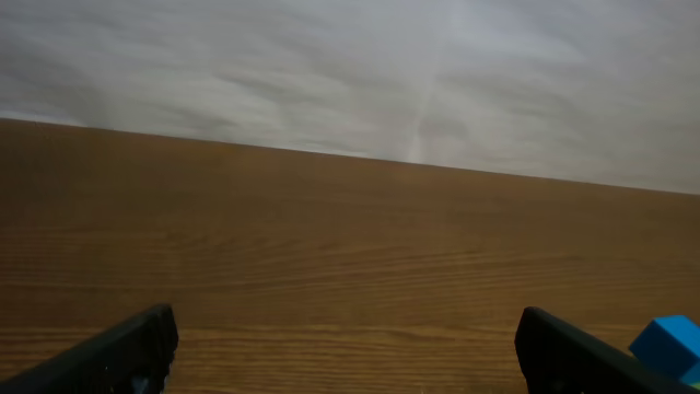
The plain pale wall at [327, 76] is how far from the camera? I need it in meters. 0.581 meters.
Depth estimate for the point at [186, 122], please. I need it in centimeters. 58.6 centimeters.
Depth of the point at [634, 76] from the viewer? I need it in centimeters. 64.9 centimeters.
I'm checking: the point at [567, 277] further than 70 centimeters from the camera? No.
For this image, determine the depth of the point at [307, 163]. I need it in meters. 0.597 meters.
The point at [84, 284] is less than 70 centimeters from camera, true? Yes.
